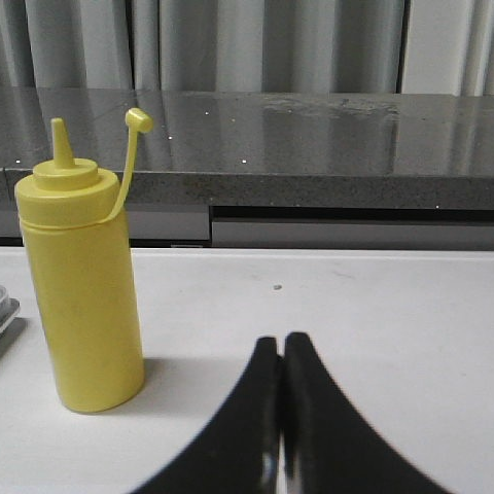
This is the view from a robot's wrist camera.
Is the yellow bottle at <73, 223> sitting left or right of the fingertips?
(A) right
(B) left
B

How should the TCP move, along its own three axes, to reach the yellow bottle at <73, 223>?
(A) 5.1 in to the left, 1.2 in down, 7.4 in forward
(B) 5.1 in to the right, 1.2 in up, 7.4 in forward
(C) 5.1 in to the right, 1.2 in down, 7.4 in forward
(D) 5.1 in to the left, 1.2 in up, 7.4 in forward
A

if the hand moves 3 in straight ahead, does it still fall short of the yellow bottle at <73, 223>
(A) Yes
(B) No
A

